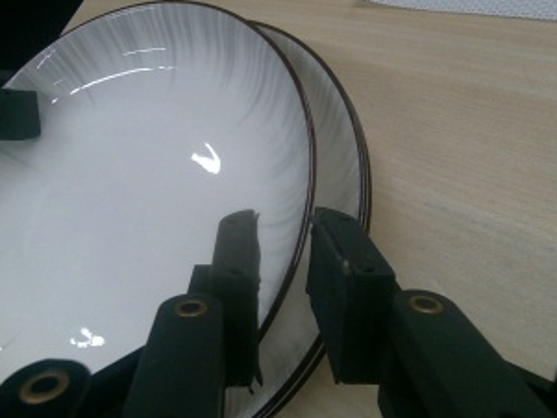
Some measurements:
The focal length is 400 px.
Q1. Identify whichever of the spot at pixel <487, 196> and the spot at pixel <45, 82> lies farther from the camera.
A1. The spot at pixel <45, 82>, it's more distant.

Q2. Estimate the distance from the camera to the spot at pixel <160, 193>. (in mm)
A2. That's 185 millimetres.

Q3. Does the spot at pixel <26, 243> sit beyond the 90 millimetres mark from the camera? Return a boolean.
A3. true

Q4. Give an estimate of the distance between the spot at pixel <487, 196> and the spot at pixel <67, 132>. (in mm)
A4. Best guess: 193 millimetres.

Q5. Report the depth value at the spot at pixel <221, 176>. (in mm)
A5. 177 millimetres.

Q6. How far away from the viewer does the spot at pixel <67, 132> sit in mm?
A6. 200 millimetres or so.

